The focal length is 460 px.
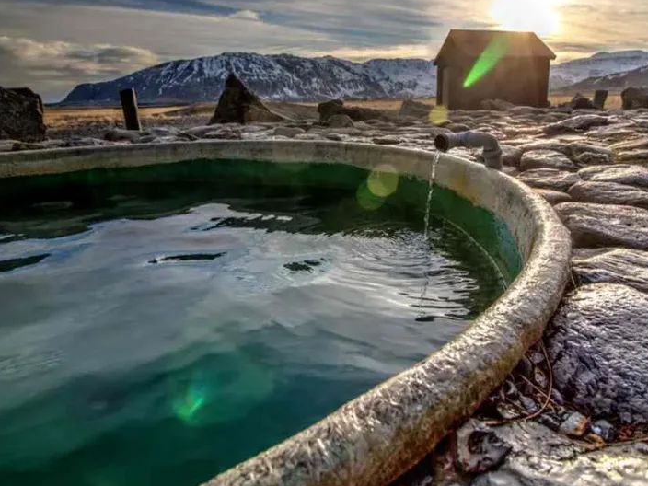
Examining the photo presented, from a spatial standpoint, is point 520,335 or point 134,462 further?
point 134,462

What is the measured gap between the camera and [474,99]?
27.4 meters

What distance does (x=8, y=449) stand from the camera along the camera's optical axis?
7.37 feet

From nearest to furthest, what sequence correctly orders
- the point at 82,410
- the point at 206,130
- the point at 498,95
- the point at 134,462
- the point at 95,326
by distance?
1. the point at 134,462
2. the point at 82,410
3. the point at 95,326
4. the point at 206,130
5. the point at 498,95

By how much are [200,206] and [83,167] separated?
80.1 inches

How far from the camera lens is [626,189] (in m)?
3.66

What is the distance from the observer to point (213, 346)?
9.91 ft

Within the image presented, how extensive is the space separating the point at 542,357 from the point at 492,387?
0.34 metres

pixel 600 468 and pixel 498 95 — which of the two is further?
pixel 498 95

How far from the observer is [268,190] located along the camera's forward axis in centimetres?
687

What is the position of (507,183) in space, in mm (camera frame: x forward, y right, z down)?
(3617, 1482, -480)

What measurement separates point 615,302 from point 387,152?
4286 mm

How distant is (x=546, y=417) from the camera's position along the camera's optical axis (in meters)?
1.44

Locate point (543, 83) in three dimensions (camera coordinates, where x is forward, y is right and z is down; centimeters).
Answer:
(2759, 1367, -995)

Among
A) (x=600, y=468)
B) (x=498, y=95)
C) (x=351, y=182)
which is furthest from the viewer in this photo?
(x=498, y=95)

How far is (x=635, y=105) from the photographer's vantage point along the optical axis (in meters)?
18.7

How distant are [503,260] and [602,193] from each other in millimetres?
989

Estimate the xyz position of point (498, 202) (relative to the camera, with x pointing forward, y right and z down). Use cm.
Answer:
(379, 147, -35)

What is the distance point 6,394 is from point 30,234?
10.7 ft

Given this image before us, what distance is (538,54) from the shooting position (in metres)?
27.2

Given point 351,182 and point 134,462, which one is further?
point 351,182

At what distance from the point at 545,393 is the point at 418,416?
1.88 feet

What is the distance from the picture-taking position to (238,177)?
23.8 feet
